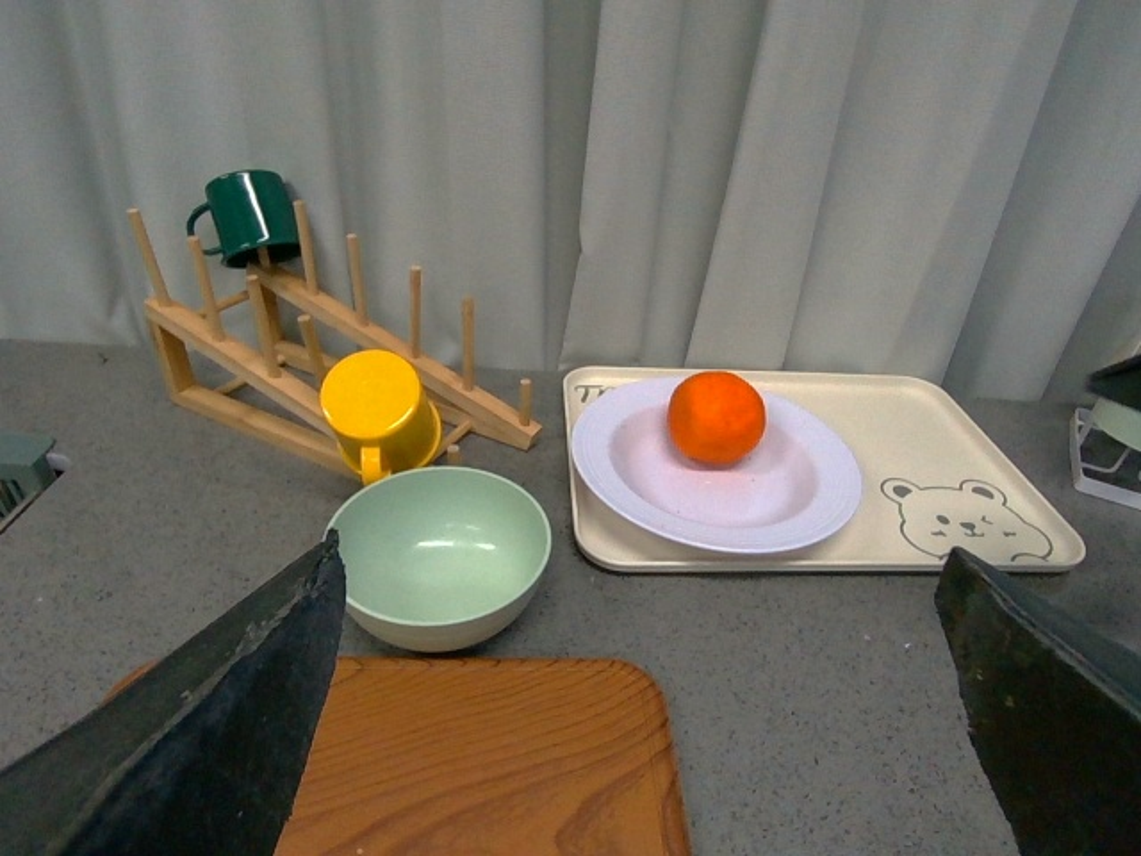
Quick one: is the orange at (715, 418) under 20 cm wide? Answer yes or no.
Yes.
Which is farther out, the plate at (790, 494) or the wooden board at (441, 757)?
plate
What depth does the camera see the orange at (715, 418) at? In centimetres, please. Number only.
56.0
